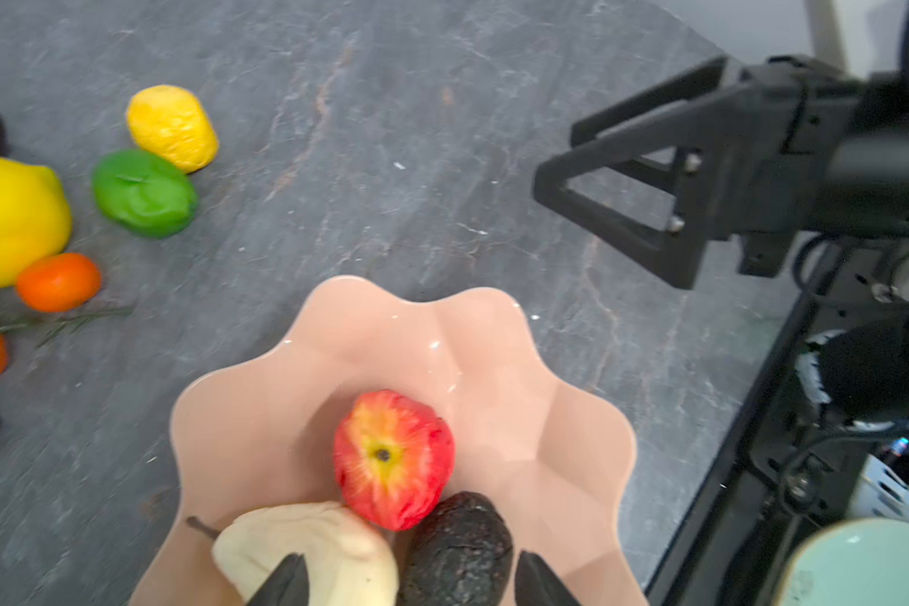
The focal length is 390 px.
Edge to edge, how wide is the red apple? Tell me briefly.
The red apple has a width of 61 mm.
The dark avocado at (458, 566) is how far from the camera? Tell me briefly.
In this image, the depth of the dark avocado at (458, 566) is roughly 193 mm.
